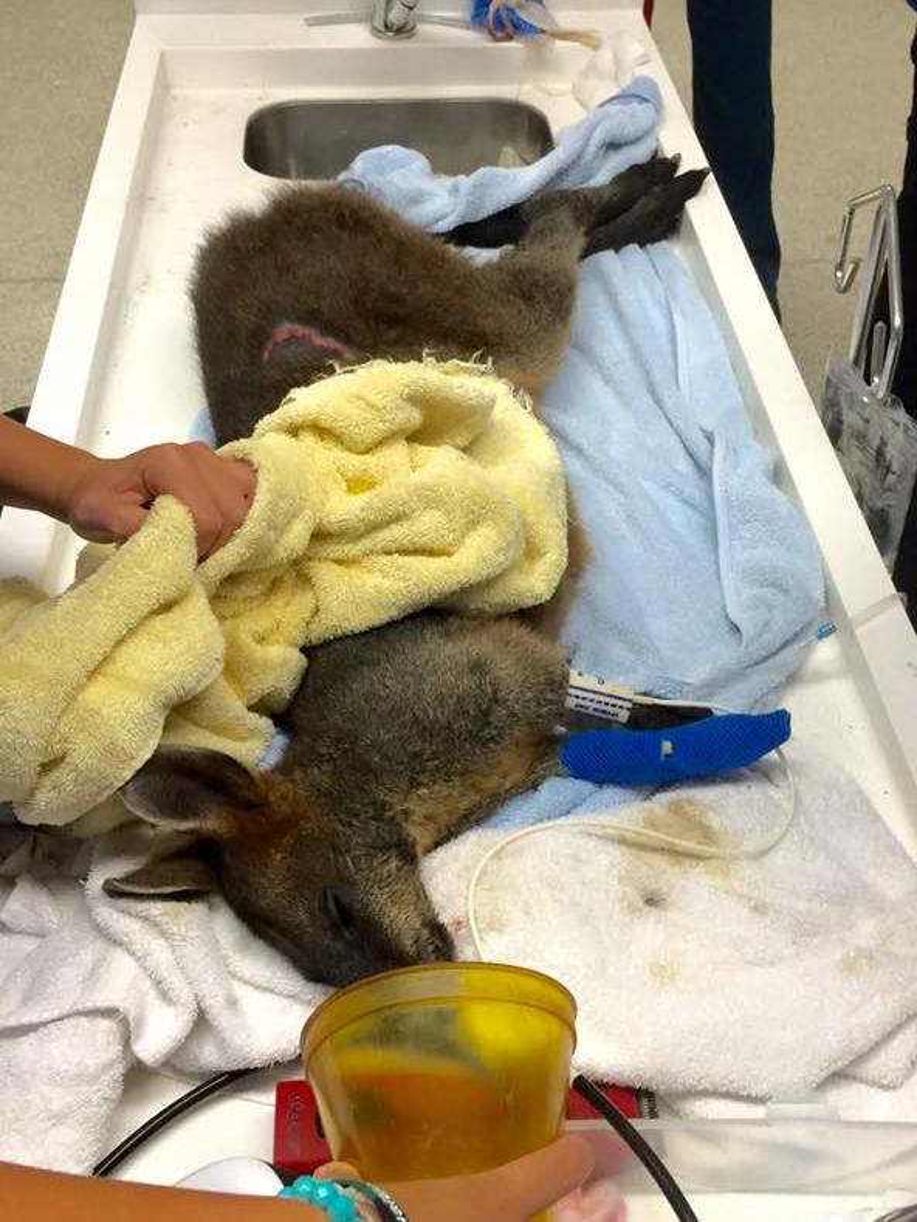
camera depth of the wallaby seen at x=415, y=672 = 120.6 centimeters
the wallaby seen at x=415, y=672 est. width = 26.5 centimeters
